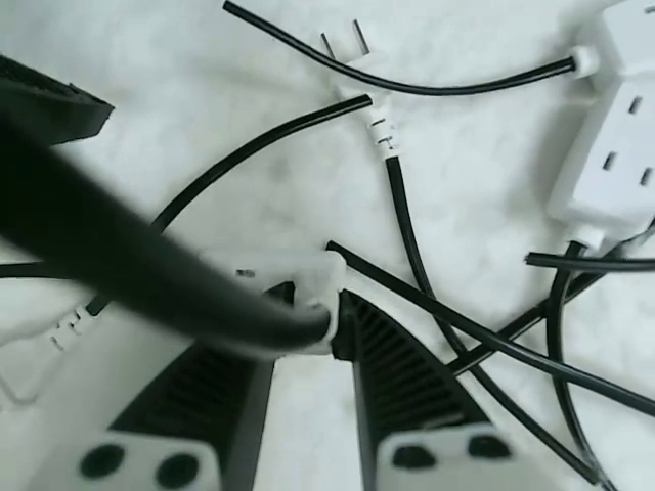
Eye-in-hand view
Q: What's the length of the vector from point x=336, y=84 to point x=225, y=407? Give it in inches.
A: 5.1 inches
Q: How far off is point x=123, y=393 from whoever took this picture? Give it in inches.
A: 6.2 inches
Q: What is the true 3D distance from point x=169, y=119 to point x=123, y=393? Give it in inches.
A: 3.9 inches
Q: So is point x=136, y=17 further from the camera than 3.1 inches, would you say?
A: Yes
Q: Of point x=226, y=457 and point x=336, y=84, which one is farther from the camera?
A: Point x=336, y=84
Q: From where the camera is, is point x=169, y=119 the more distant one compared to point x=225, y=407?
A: Yes
